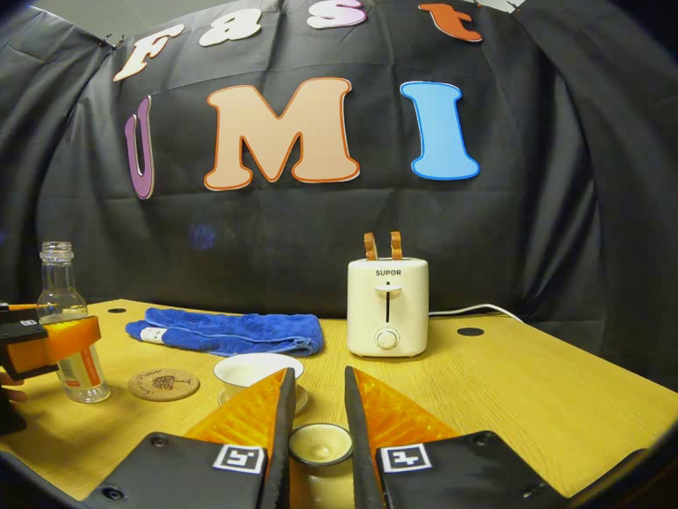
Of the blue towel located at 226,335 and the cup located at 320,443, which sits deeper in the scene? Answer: blue towel
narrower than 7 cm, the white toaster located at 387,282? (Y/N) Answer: N
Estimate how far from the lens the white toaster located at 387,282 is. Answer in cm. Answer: 39.0
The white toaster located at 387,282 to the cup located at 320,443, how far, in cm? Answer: 32.0
